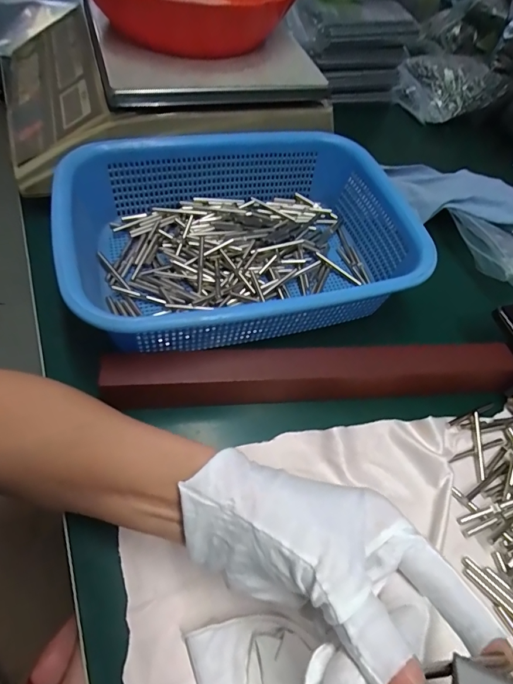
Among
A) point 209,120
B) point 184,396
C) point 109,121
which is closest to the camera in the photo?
point 184,396

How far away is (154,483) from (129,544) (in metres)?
0.067

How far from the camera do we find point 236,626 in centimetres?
21.1

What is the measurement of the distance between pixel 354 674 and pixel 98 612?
0.148 m

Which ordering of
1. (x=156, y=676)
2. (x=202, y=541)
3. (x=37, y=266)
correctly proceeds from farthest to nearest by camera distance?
(x=37, y=266), (x=156, y=676), (x=202, y=541)

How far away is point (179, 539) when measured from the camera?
7.65 inches

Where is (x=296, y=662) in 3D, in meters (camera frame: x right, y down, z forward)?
(0.022, 0.175, 0.209)

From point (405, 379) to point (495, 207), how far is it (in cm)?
25.8

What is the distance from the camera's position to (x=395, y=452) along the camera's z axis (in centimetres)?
28.6

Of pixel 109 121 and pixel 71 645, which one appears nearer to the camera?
pixel 109 121

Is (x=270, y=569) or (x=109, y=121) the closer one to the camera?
(x=270, y=569)

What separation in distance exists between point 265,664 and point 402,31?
675mm

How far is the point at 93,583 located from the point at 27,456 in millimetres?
86

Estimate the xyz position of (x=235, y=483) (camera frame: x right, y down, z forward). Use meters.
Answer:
(-0.010, 0.066, 0.177)

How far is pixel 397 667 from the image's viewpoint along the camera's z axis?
5.28 inches

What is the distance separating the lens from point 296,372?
0.881 feet

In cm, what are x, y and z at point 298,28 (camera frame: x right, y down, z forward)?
(5.1, -38.3, 46.7)

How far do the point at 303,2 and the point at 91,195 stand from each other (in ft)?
1.279

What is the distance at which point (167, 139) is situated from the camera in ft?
1.140

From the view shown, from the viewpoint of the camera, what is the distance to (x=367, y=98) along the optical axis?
56.9 centimetres

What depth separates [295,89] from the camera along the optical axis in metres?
0.359

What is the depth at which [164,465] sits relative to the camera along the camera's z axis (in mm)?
197

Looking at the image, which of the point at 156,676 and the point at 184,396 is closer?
the point at 156,676
